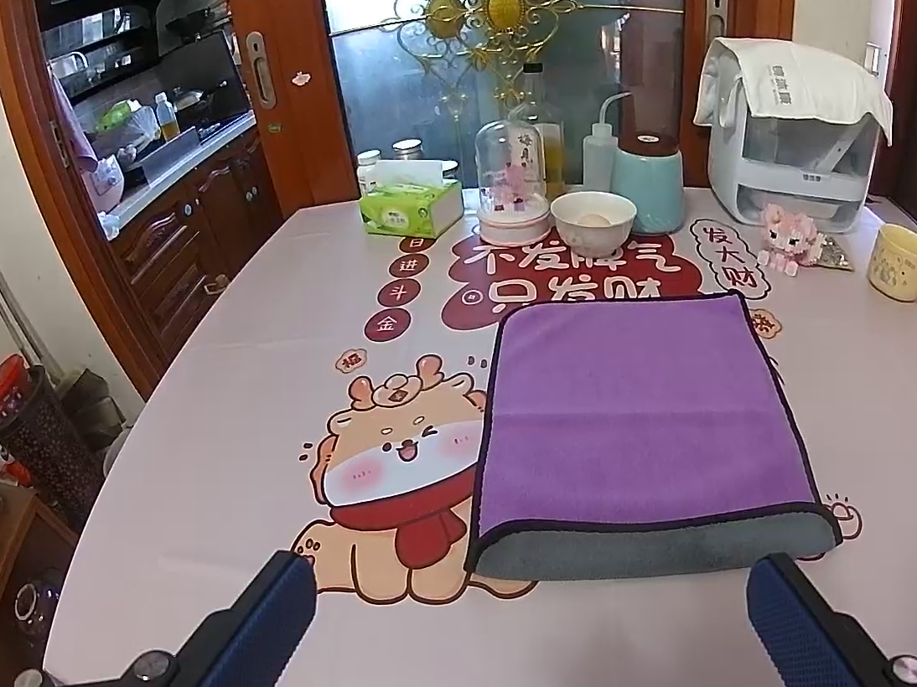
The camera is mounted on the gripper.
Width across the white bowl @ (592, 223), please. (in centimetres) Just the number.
9.5
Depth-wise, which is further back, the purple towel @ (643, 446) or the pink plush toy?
pink plush toy
